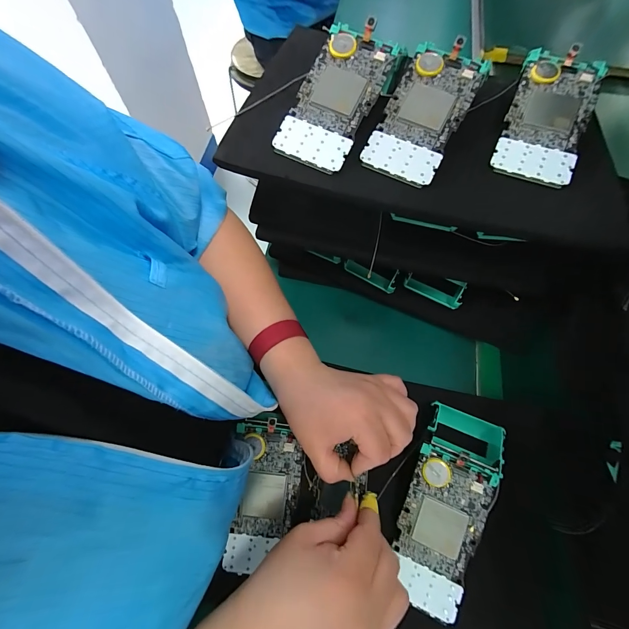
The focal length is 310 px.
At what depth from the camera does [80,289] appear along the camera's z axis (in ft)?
0.564

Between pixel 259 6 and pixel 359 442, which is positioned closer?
pixel 359 442

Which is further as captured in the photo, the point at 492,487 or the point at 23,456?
the point at 492,487

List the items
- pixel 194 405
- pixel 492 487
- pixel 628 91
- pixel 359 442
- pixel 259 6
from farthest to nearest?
1. pixel 259 6
2. pixel 628 91
3. pixel 492 487
4. pixel 359 442
5. pixel 194 405

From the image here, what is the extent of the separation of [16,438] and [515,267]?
405 mm

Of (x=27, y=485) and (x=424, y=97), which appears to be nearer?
(x=27, y=485)

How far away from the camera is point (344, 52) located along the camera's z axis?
0.930 feet

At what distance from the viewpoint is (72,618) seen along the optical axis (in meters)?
0.161

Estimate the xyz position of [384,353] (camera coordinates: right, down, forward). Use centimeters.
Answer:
(9.3, 5.2, 41.7)

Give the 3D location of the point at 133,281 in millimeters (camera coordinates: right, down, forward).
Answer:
(-115, -21, 199)

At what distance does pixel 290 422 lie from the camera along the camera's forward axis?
279mm

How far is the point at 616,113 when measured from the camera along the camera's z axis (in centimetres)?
58.7

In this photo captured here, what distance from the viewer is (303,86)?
28.2 cm

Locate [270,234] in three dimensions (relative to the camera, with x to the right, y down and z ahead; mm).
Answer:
(-50, -91, 356)

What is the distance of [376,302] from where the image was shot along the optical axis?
0.413m

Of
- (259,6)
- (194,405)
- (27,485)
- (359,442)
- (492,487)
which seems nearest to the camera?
(27,485)

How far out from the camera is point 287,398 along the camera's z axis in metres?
0.277

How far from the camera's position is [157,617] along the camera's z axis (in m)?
0.190

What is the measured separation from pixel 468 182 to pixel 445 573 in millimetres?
350

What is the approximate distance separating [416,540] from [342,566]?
114mm

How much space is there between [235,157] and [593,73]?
1.111 feet

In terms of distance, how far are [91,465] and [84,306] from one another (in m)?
0.086

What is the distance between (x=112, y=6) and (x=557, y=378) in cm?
176.6
